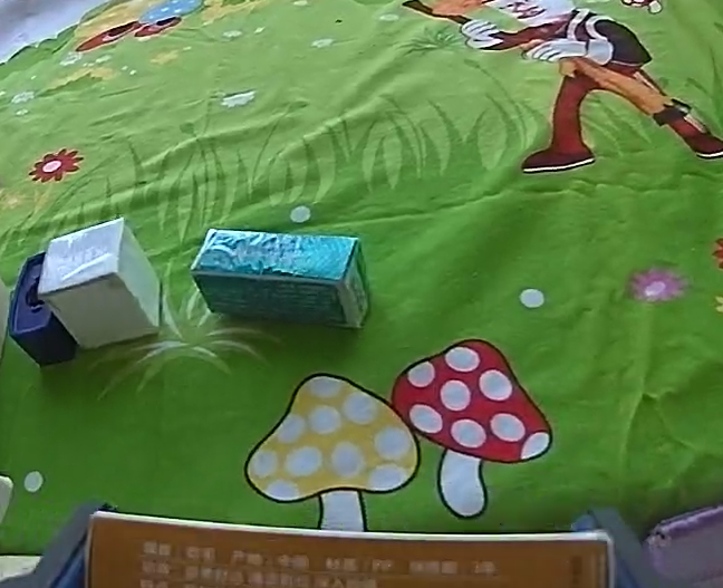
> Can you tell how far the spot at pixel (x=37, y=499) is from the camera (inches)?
10.3 inches.
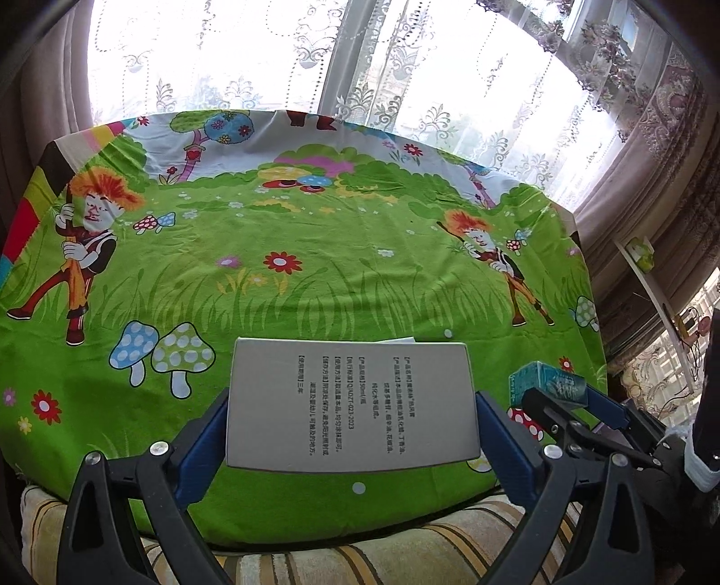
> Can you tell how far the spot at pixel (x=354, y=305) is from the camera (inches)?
10.7 inches.
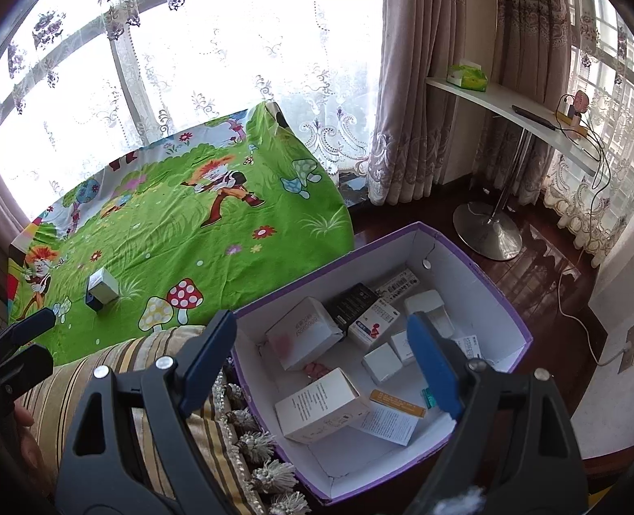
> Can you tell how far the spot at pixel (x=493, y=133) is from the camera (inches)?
41.5 inches.
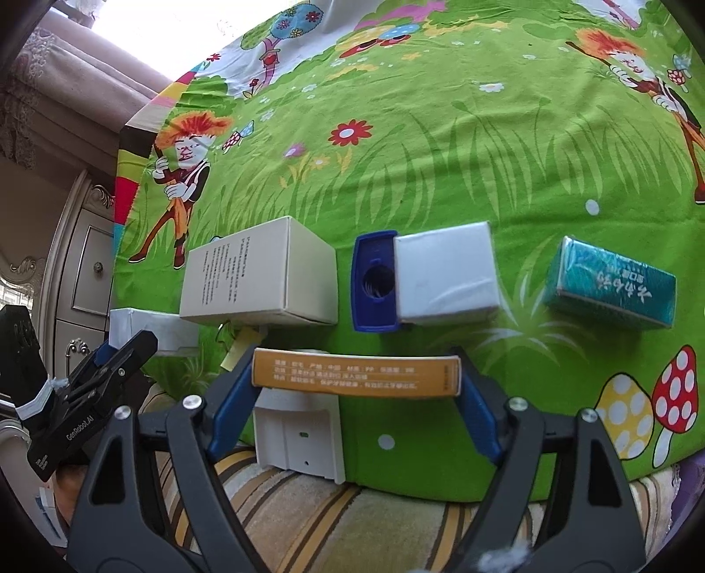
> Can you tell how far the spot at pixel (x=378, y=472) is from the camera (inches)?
4.9 inches.
